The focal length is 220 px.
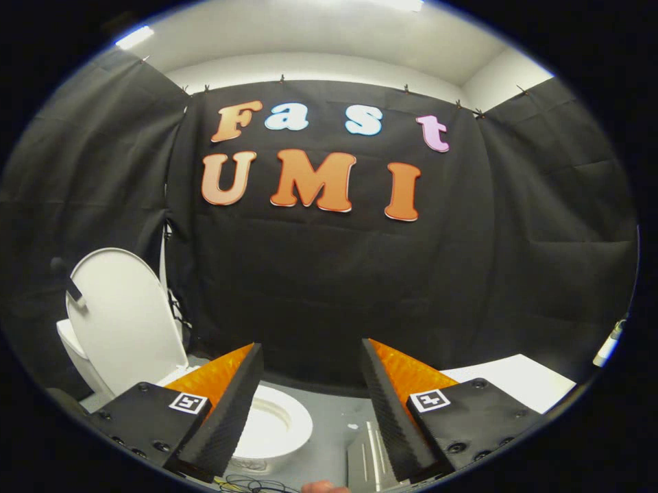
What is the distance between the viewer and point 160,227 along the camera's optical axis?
1156mm

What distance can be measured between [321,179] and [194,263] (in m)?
0.974

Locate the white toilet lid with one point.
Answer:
(125, 319)

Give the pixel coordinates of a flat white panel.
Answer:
[516, 380]

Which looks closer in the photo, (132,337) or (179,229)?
(132,337)

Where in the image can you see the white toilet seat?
(281, 426)

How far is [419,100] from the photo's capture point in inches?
40.63

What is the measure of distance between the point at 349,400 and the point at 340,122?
1879 mm

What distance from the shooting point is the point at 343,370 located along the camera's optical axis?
43.95 inches

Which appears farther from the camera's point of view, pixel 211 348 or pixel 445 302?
pixel 211 348

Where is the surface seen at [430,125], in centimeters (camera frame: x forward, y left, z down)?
(102.1, -59.4, -80.2)

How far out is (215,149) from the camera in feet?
3.751

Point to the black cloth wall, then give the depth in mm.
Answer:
(335, 287), 1079 mm

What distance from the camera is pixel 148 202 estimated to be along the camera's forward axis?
102.3 cm

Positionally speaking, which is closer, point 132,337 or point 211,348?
point 132,337

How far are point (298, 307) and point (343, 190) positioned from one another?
71.4cm

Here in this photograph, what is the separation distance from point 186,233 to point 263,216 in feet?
1.868

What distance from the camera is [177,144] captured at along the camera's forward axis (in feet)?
3.775

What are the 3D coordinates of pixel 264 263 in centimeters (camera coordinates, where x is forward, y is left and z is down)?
(111.2, 32.7, 10.1)

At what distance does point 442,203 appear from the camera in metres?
1.013

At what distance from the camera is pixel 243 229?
1.118 m
